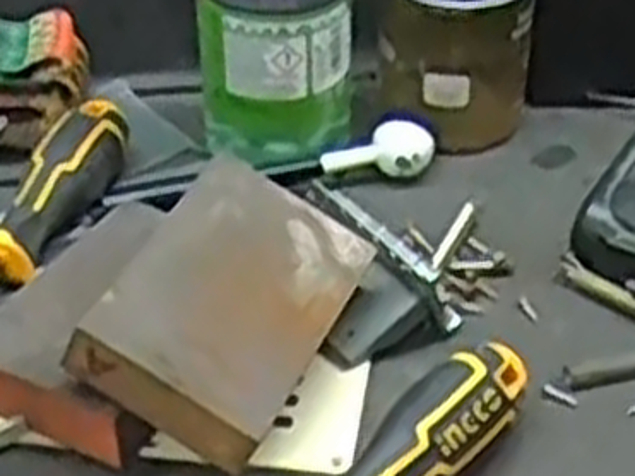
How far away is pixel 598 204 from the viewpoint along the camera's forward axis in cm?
53.9

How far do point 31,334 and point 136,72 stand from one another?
216 mm

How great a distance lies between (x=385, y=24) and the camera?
0.60 metres

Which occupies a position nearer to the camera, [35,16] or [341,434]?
[341,434]

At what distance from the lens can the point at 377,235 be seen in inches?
20.64

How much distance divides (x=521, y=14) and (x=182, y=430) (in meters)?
0.26

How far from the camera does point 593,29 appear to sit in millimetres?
630

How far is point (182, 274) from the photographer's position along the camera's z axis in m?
0.46

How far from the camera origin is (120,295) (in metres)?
0.45

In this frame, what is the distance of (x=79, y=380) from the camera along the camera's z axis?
454mm

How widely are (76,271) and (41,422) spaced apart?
6.0 cm

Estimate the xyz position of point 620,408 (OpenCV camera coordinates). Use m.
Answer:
(0.111, 0.063, 0.489)

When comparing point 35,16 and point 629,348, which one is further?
point 35,16

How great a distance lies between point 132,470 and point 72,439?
0.02m

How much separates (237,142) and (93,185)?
7.9 centimetres

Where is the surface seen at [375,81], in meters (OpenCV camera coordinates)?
(0.028, -0.074, 0.638)

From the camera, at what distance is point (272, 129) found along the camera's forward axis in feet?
1.93

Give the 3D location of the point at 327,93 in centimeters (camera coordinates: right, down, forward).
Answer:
(0.4, -6.2, 57.8)

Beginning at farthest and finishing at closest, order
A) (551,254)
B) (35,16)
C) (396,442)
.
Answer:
1. (35,16)
2. (551,254)
3. (396,442)

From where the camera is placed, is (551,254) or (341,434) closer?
(341,434)

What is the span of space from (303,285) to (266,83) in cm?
11.6

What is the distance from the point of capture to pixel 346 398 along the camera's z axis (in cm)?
49.1

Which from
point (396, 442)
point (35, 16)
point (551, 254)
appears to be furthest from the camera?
point (35, 16)
